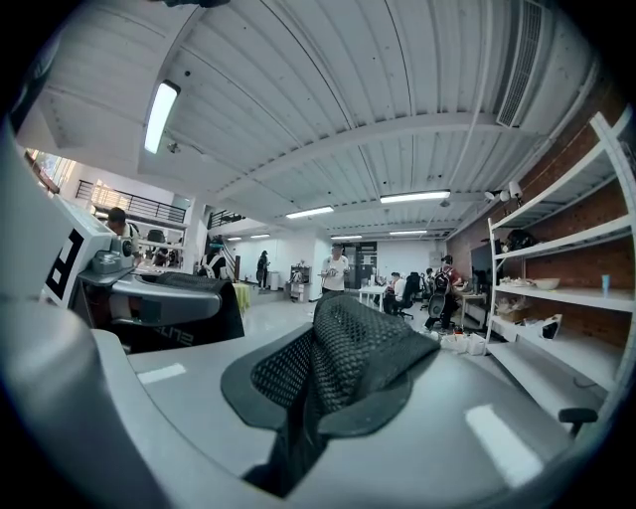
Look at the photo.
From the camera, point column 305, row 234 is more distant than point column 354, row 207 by 1.4 m.
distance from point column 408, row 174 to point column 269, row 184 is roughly 2.7 m
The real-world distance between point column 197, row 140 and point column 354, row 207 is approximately 3.5 m.
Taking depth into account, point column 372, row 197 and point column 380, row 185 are 0.5 m apart.
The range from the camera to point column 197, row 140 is 1.5 m.
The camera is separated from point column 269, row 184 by 2.9 m.
